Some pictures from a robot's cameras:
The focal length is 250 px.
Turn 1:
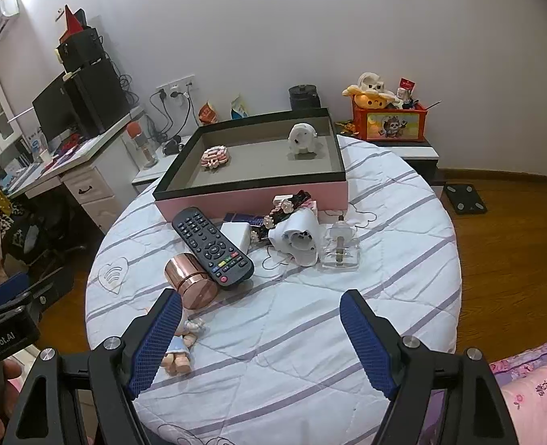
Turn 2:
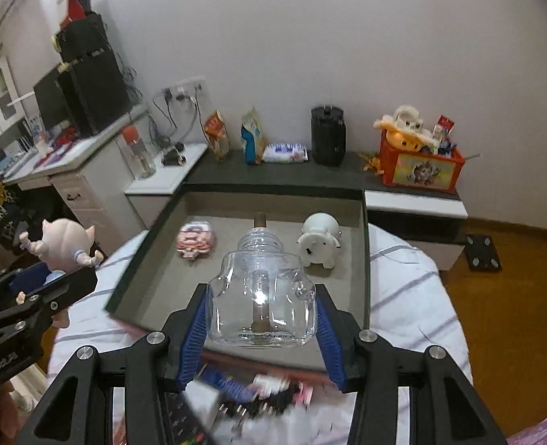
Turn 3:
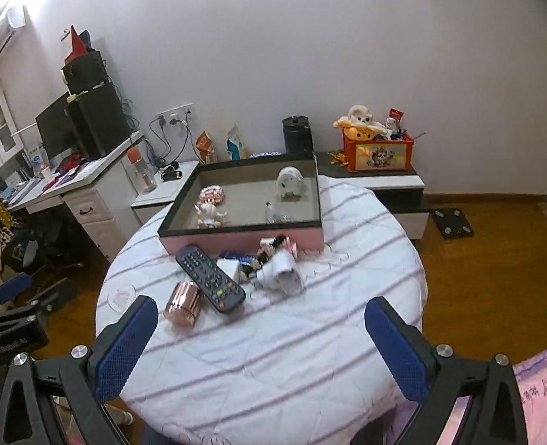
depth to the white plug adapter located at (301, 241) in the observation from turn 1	11 inches.
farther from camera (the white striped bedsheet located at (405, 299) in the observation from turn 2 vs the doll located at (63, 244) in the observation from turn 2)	The white striped bedsheet.
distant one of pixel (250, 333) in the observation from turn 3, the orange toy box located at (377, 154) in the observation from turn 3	The orange toy box located at (377, 154) in the observation from turn 3.
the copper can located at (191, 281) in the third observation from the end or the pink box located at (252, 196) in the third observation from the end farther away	The pink box.
